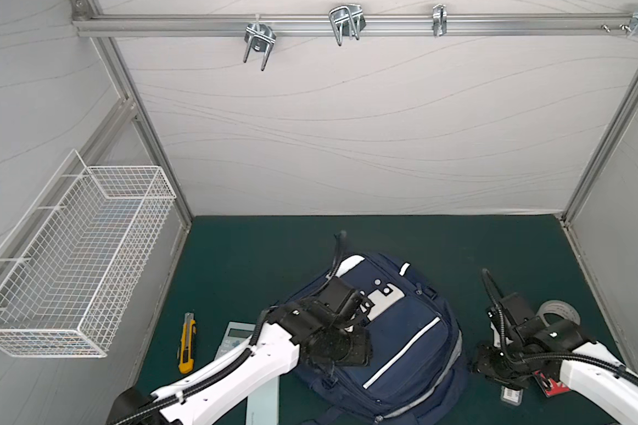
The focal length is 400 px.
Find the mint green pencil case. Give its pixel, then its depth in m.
(263, 413), 0.839 m
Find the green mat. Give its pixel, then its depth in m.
(211, 248), 1.202 m
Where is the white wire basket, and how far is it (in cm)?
(102, 224), 78.0 cm
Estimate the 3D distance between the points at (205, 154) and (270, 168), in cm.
17.6
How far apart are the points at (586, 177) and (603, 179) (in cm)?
4.5
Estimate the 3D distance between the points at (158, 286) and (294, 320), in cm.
71.7
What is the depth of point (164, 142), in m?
1.06
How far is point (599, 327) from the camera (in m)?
1.01
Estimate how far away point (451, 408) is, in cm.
82.9
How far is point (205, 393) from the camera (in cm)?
45.4
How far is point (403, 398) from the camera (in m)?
0.83
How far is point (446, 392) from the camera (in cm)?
83.2
